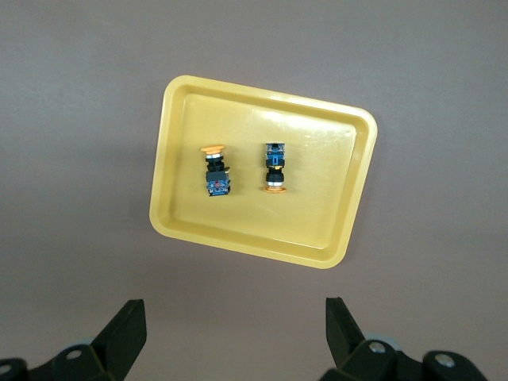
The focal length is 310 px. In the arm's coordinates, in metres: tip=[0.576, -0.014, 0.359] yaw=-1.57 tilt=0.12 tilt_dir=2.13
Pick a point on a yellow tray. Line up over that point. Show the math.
Yellow tray: pixel (302, 225)
Where the gripper would land: (268, 191)
Gap right in the picture ≈ 0.057 m
Gap up in the picture ≈ -0.066 m
Picture right, in the arm's axes = (cos(yaw), sin(yaw)) = (cos(-1.57), sin(-1.57)) = (0.001, -1.000)
Picture up, in the arm's axes = (-sin(yaw), cos(yaw)) = (1.000, 0.001)
Move = gap right × picture right + gap up × picture up = 0.057 × (0.001, -1.000) + (-0.066) × (1.000, 0.001) = (-0.066, -0.057) m
Target = tip + move = (0.576, -0.014) + (-0.066, -0.057) = (0.510, -0.071) m
Distance to move = √((-0.066)² + (-0.057)²) = 0.087 m
Lined up before moving (within 0.02 m)? 0.087 ≥ 0.02, so no
